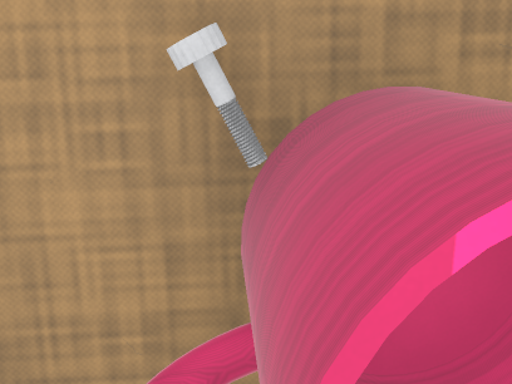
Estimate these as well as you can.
How far left/right must the TCP travel to sit in line with the mug at (377, 252)? Answer in a sentence.
Answer:
I'd say 1.7 cm to the right.
Distance-wise, which is closer to the fingertips: the bolt at (217, 87) or the point at (464, 64)? Tell me briefly.
Answer:
The bolt at (217, 87).
